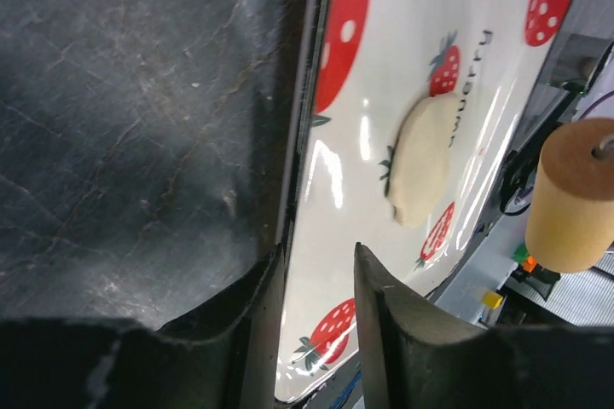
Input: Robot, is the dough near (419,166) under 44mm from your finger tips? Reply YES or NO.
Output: NO.
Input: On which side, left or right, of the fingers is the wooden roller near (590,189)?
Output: right
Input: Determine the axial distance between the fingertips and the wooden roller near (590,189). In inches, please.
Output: 0.5
